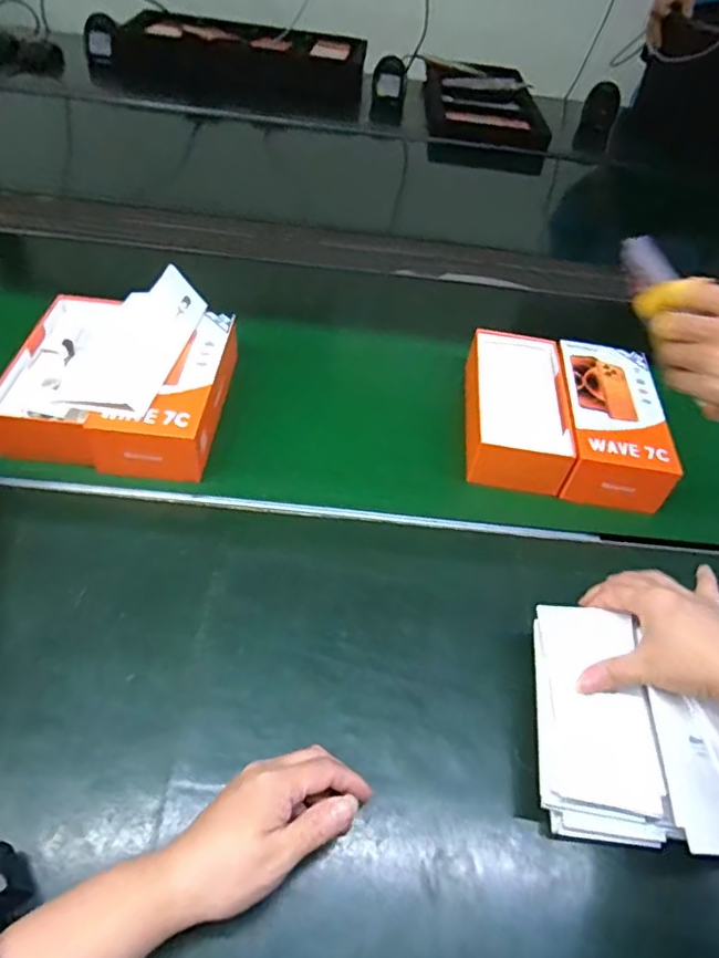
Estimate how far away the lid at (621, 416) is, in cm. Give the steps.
Edge pixels: (623, 349), (623, 511)
Physical size ≈ 16.2 cm
Size in pixels = 511 - 349 = 162 px
Focal length ≈ 620 px
Depth = focal length * physical size / size in pixels = 620 * 16.2 / 162 = 62.0 cm
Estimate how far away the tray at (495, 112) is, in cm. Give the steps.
Edge pixels: (424, 108), (548, 126)
Physical size ≈ 26.5 cm
Size in pixels = sqrt((548 - 424)^2 + (126 - 108)^2) = 125 px
Depth = focal length * physical size / size in pixels = 620 * 26.5 / 125 = 131.4 cm
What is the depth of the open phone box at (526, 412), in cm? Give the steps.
Edge pixels: (520, 335), (520, 492)
Physical size ≈ 15.9 cm
Size in pixels = 492 - 335 = 157 px
Depth = focal length * physical size / size in pixels = 620 * 15.9 / 157 = 62.8 cm
